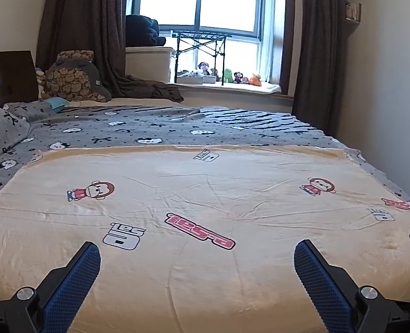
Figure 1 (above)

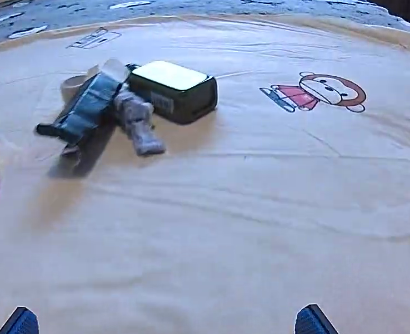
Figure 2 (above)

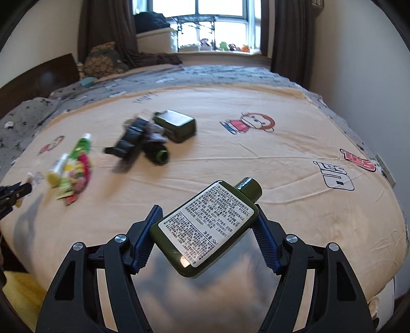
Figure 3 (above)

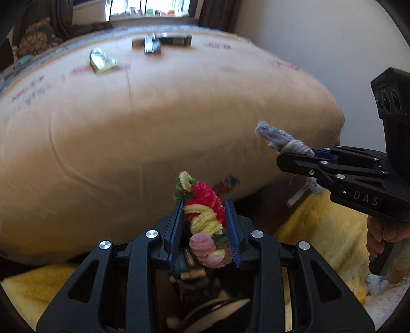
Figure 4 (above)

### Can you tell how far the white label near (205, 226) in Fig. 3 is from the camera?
Approximately 85 mm.

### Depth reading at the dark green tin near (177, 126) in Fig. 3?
I'd say 249 mm.

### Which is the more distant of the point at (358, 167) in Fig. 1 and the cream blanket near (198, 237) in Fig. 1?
The point at (358, 167) in Fig. 1 is the farther one.

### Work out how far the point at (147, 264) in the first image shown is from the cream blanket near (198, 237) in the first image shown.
Around 107 mm.

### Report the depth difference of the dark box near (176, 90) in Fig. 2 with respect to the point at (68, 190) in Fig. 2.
Roughly 54 mm farther from the camera.

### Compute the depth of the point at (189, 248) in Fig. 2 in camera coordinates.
It's roughly 185 mm from the lens.

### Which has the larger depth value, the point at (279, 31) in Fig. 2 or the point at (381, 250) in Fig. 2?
The farther one is the point at (279, 31) in Fig. 2.

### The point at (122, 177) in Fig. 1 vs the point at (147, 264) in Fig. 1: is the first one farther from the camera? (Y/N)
Y.

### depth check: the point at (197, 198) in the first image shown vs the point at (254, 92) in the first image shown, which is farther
The point at (254, 92) in the first image shown is more distant.

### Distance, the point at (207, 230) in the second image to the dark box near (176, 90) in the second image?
About 134 mm apart.

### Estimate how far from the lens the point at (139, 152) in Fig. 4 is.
Roughly 141 mm.

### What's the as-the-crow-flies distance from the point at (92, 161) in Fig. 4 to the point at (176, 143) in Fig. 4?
About 87 mm, straight-line.

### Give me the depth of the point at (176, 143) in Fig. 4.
It's 156 mm away.

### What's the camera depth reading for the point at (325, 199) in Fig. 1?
That's 550 mm.

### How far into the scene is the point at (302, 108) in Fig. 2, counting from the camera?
Around 316 mm.

